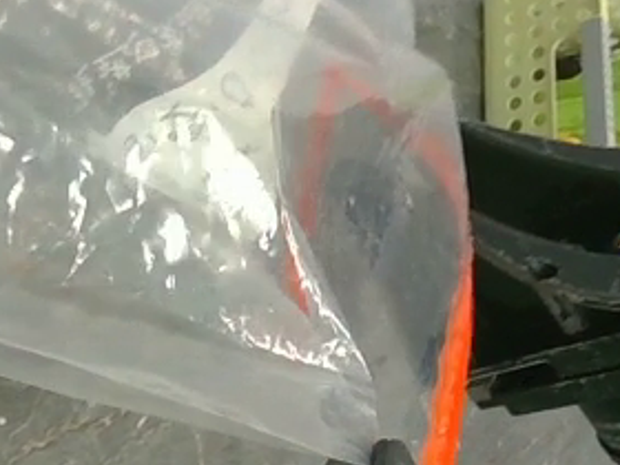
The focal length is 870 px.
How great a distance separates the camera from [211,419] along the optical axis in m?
0.292

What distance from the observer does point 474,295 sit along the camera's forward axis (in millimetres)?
269

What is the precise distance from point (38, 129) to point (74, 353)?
63 mm

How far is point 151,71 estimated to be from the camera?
0.276m

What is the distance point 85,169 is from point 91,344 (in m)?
0.050

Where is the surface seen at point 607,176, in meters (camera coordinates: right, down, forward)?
(0.096, -0.018, 0.277)

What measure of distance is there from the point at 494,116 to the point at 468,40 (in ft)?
0.162

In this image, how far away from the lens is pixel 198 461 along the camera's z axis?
0.292 metres

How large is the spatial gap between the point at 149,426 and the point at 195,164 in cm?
8.4

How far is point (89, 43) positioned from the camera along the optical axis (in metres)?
0.268

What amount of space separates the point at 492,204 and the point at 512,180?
12mm

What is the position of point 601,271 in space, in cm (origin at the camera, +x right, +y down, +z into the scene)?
(8.2, 1.1, 23.7)

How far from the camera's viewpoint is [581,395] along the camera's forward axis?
25.9cm

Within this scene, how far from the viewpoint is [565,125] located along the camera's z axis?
50.2 cm

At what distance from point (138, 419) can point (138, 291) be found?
46 mm

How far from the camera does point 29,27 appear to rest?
25.8 centimetres

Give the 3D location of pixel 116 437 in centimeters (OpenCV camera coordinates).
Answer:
(-6.0, 6.3, 26.6)

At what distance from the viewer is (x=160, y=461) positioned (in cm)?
27.8
